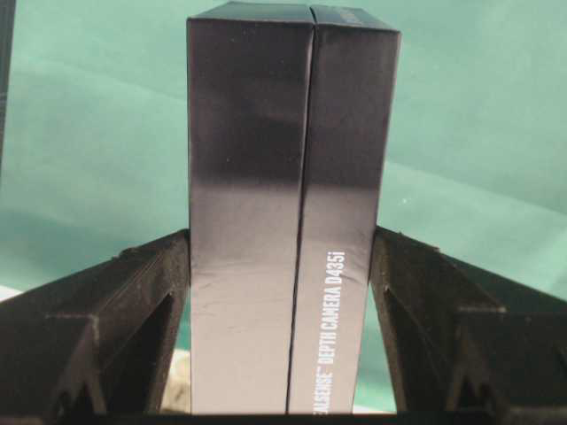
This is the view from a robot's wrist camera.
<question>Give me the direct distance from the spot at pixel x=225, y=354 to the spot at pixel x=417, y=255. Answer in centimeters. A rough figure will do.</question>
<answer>Taking depth into account, the spot at pixel x=225, y=354 and the spot at pixel x=417, y=255 are 7cm apart.</answer>
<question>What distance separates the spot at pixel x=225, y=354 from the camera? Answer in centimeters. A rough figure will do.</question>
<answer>The camera is separated from the spot at pixel x=225, y=354 by 17cm.</answer>
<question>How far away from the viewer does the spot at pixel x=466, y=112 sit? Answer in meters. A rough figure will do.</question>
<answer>In this image, the depth of the spot at pixel x=466, y=112 is roughly 0.46m.</answer>
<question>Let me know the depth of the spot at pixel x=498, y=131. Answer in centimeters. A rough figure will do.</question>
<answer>Measured from the camera, the spot at pixel x=498, y=131 is 46cm away.</answer>
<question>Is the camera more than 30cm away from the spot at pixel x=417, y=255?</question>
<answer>No.</answer>
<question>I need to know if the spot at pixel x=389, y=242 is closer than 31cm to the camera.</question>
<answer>Yes.</answer>
